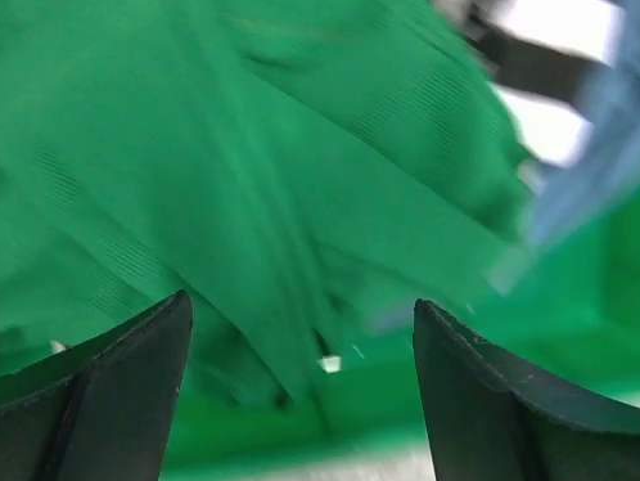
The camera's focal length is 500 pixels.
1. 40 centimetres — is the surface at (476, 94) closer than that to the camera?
Yes.
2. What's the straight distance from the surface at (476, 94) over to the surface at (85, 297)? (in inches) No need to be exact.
6 inches.
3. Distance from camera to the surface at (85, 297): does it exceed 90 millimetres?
Yes.
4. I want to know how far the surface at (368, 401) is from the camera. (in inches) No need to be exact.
9 inches.
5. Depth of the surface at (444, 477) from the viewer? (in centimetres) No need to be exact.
11 centimetres.
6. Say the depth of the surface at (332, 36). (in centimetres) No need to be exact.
17 centimetres.
